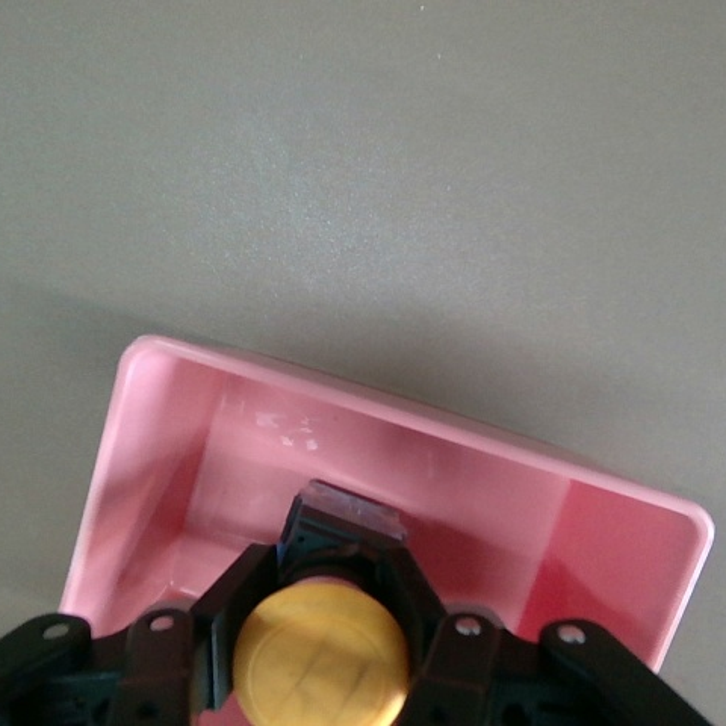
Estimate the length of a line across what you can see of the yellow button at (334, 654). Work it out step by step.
Physical size: about 3.7 cm
Edges: (235, 654), (406, 654)
Size in pixels = 406 - 235 = 171 px
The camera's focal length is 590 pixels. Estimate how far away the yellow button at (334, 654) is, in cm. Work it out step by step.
Distance from the camera = focal length * physical size / size in pixels = 590 * 3.7 / 171 = 12.8 cm
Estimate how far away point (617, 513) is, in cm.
17.2
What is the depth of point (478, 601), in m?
0.211
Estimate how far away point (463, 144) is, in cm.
19.5
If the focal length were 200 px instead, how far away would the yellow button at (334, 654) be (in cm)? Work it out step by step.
Distance from the camera = focal length * physical size / size in pixels = 200 * 3.7 / 171 = 4.3 cm
